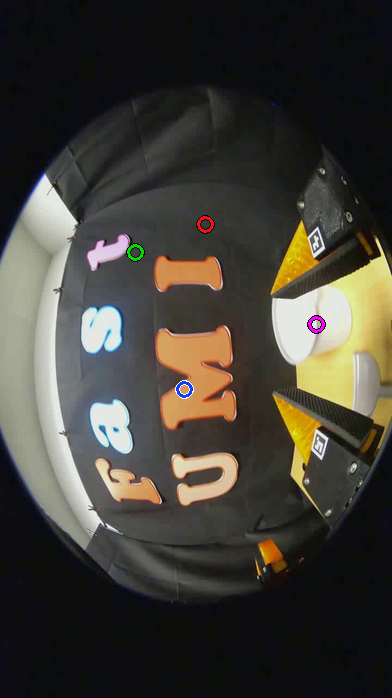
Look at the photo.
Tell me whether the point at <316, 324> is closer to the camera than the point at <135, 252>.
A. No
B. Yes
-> B
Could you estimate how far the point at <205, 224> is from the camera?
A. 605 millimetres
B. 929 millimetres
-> A
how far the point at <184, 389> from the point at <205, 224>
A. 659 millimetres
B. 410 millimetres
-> A
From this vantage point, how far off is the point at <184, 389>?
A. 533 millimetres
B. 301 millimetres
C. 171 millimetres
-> A
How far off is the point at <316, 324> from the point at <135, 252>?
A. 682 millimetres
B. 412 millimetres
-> A
